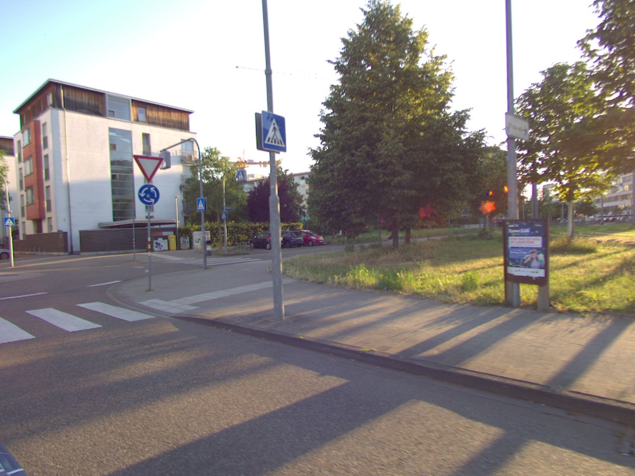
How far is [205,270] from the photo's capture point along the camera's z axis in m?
18.2

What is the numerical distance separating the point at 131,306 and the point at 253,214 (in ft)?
115

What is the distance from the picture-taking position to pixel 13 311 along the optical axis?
861cm

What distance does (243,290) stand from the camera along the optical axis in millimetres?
10535

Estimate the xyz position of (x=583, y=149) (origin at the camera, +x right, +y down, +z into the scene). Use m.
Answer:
(7.05, -2.29, 10.95)

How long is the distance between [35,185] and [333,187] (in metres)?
33.4

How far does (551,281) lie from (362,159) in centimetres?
949

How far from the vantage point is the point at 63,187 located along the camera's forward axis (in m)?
34.4

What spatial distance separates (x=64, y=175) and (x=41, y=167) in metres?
3.37

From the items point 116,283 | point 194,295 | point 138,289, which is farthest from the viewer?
point 116,283

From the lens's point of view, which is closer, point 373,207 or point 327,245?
point 373,207

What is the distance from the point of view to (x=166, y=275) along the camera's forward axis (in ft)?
55.1

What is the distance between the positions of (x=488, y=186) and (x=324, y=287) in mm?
9462

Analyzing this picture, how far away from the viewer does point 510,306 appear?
22.0 feet

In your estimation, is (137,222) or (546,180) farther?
(137,222)

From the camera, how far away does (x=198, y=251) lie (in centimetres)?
3420

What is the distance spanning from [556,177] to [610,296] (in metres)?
12.0

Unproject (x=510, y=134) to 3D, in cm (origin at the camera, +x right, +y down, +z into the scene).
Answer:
(297, -155, 631)

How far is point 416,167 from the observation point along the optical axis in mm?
17192

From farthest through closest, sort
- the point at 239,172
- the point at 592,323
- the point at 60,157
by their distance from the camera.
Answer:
the point at 60,157 → the point at 239,172 → the point at 592,323

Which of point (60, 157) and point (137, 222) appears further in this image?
point (60, 157)

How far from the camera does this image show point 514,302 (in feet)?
22.0

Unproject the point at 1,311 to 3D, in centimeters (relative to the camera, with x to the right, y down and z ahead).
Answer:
(-722, 162, 882)
